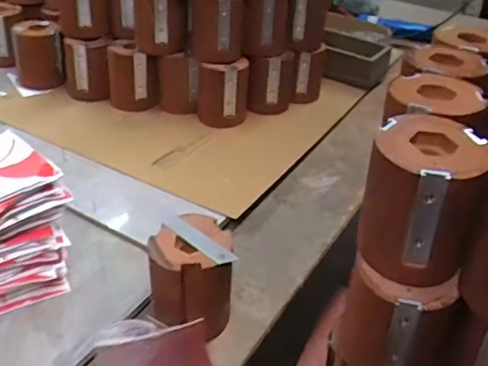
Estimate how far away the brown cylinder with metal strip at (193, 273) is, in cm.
52.2
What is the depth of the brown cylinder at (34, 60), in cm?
91.7
